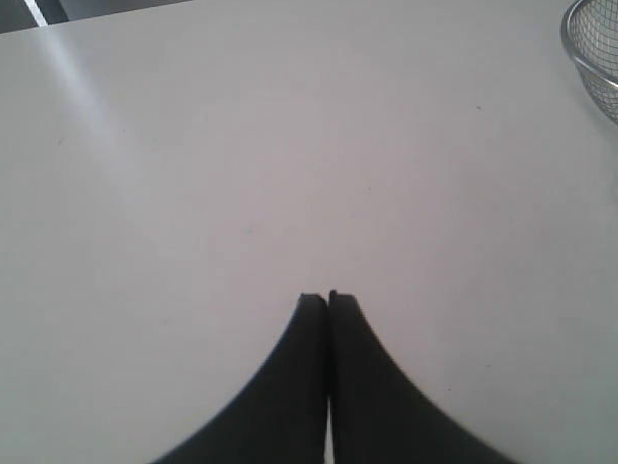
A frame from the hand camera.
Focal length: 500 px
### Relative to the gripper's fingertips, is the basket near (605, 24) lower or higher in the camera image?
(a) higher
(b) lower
(a)

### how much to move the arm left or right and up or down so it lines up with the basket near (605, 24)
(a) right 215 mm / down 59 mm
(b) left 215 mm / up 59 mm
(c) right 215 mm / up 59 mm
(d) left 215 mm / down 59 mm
(c)

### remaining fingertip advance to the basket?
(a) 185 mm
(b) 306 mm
(b)

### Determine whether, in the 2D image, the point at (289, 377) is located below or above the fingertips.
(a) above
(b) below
(b)

